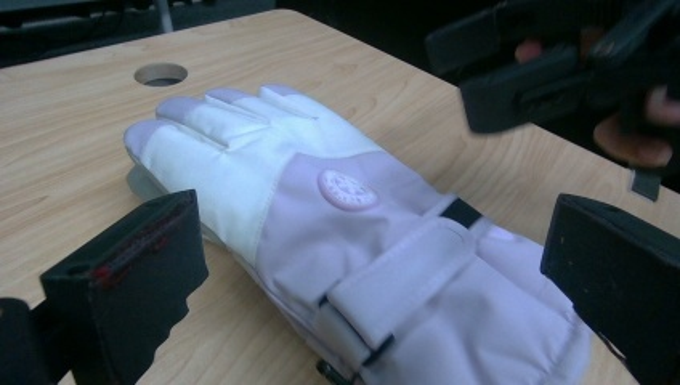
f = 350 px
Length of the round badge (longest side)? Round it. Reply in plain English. Lengthwise, the round badge comes in at around 3cm.
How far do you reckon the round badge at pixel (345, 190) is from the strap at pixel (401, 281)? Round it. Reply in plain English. The real-world distance between the round badge and the strap is approximately 5cm.
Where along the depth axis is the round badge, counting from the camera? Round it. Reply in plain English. The round badge sits 16cm from the camera.
